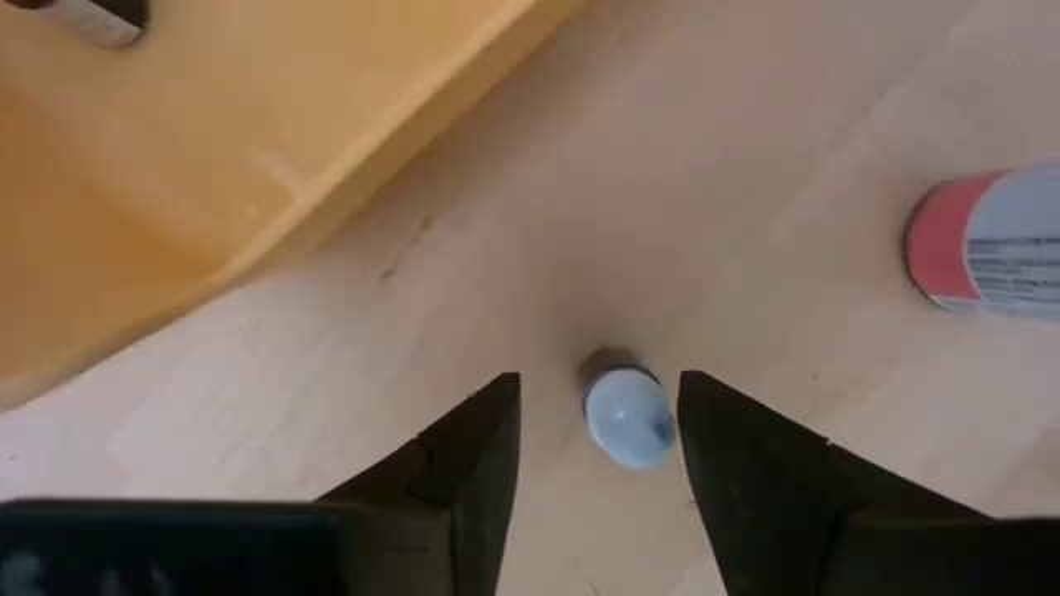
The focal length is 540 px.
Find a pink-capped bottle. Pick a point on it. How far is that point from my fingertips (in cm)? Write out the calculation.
Where the fingertips would meet: pixel (584, 397), depth ≈ 11.0 cm
Pink-capped bottle: pixel (986, 240), depth ≈ 11.6 cm
Ahead = object depth - fingertip depth = 11.6 - 11.0 = 0.6 cm
Right of the fingertips ≈ 8.9 cm
Down from the fingertips ≈ -3.3 cm
Total distance = √(ahead² + right² + down²) = √(0.6² + 8.9² + (-3.3)²) = 9.5 cm
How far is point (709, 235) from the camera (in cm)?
13.7
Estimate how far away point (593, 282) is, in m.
0.137
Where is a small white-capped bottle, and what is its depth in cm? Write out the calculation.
Pixel: (626, 413)
Edge pixels: (586, 422), (665, 395)
Size in pixels = √((665 - 586)² + (422 - 395)²) = 83 px
Real size ≈ 1.7 cm
Depth = focal length × real size / size in pixels = 540 × 1.7 / 83 = 11.1 cm
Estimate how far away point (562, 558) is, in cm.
14.5
